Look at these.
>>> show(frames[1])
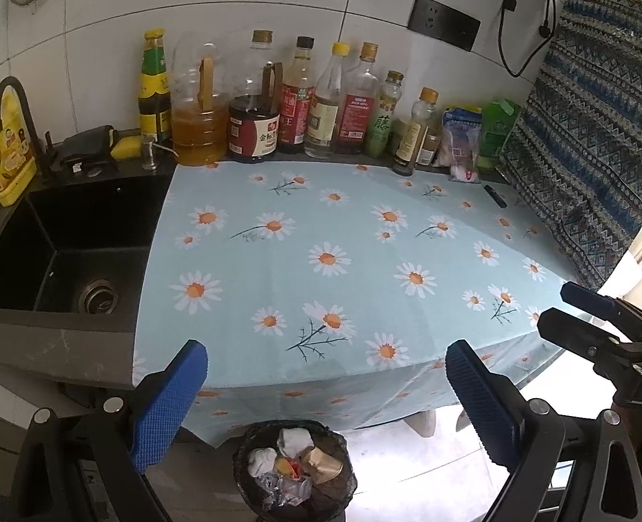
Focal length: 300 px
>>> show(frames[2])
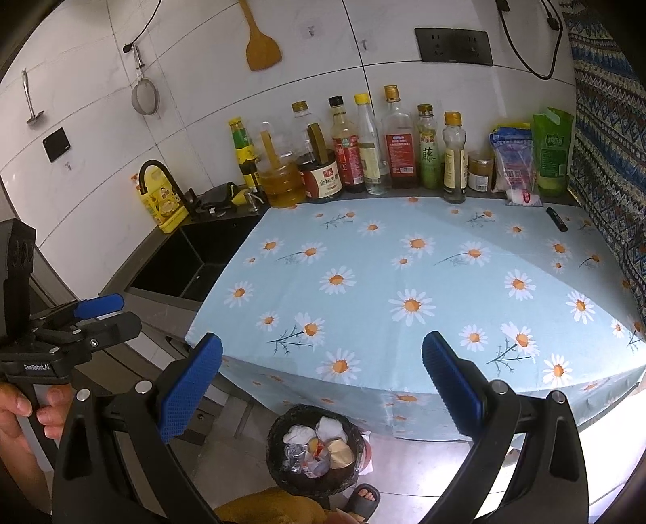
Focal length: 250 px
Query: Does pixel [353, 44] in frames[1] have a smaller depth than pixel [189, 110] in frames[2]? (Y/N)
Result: Y
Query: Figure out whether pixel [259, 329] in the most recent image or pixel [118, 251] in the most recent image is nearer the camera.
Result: pixel [259, 329] in the most recent image
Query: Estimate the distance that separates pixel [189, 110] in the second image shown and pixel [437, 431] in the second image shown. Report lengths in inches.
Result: 43.6
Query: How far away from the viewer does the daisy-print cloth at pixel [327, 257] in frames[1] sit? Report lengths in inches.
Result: 16.6
